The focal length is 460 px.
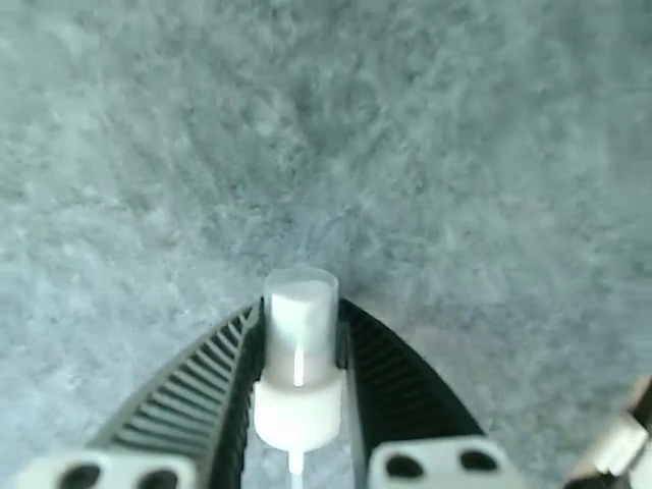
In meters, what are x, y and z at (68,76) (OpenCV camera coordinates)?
(-0.061, -0.042, 0.111)

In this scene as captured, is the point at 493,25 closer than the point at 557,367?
Yes

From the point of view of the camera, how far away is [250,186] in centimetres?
12.0

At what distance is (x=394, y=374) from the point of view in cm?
10.1

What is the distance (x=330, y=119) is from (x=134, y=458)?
0.084 metres

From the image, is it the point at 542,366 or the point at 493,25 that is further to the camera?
the point at 542,366

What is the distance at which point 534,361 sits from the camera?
0.147 meters

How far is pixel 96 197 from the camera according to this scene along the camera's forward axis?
0.121m

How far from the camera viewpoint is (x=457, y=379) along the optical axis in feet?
0.488

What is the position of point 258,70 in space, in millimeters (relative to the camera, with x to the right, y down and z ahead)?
(-16, -43, 110)

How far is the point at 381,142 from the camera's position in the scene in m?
0.117

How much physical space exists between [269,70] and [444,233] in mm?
63

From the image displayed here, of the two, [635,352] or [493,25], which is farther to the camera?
[635,352]

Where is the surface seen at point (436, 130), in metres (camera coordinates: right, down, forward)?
(0.028, -0.030, 0.116)

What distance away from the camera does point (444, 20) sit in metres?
0.106

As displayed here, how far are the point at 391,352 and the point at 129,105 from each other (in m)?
0.087

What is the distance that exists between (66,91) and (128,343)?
7.0 centimetres

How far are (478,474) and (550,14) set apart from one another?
0.100 meters

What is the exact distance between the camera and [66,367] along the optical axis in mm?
137

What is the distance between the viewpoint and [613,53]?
0.362 feet

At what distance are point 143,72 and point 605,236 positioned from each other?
12.9 cm
